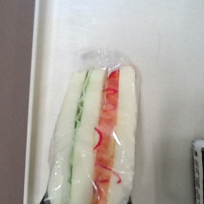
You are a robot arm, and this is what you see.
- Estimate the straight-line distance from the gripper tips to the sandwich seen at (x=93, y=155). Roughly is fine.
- 4cm
